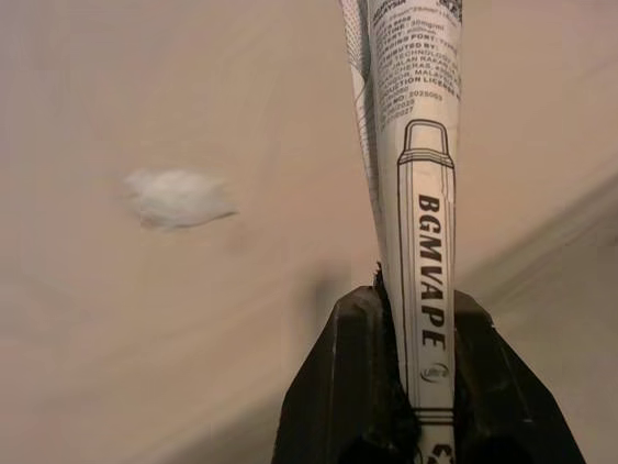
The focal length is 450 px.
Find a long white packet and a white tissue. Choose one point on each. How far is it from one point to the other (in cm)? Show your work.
Long white packet: pixel (403, 43), depth ≈ 8.8 cm
White tissue: pixel (169, 198), depth ≈ 37.0 cm
Offset in the image plane ≈ 16.1 cm
Depth offset = 37.0 - 8.8 = 28.2 cm
Distance = sqrt(offset in the image plane^2 + depth offset^2) = sqrt(16.1^2 + 28.2^2) = 32.5 cm
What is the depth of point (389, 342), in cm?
7.2
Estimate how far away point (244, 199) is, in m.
0.38
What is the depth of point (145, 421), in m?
0.32
